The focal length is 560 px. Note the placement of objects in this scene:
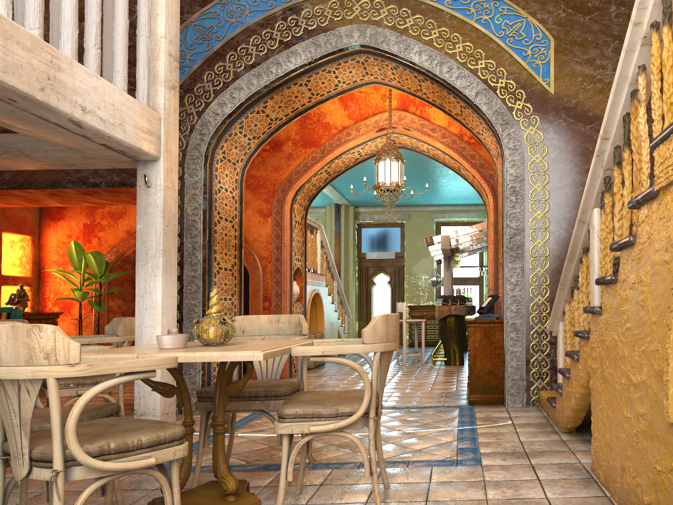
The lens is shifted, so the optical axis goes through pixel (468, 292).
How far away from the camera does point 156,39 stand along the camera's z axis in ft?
15.3

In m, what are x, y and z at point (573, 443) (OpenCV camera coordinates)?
(0.91, 1.31, 4.85)

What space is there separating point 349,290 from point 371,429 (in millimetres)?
14583

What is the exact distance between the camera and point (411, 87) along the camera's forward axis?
7.63m

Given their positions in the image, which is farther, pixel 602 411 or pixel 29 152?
pixel 29 152

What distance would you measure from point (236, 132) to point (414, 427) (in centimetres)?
443

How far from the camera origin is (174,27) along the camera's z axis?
4.82 meters

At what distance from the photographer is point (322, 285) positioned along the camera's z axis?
12251 mm

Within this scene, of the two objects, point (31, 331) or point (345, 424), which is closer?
point (31, 331)

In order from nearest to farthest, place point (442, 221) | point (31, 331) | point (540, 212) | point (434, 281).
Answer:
point (31, 331) < point (540, 212) < point (434, 281) < point (442, 221)

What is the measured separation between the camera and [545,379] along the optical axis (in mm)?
6760

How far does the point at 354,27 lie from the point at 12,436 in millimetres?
5830

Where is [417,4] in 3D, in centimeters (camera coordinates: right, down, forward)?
(-72, -353, 685)

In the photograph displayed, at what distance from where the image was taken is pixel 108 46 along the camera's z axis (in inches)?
176

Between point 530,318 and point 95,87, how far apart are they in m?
4.75

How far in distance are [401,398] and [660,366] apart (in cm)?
529

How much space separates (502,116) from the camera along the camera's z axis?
22.1ft

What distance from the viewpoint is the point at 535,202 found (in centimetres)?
681

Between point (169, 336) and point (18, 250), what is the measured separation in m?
9.15

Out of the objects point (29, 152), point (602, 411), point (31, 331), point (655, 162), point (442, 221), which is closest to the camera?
point (31, 331)

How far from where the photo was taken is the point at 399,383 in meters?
8.92

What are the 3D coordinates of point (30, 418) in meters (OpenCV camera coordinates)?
(-1.77, 0.51, 2.25)

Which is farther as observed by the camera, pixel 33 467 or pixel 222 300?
pixel 222 300
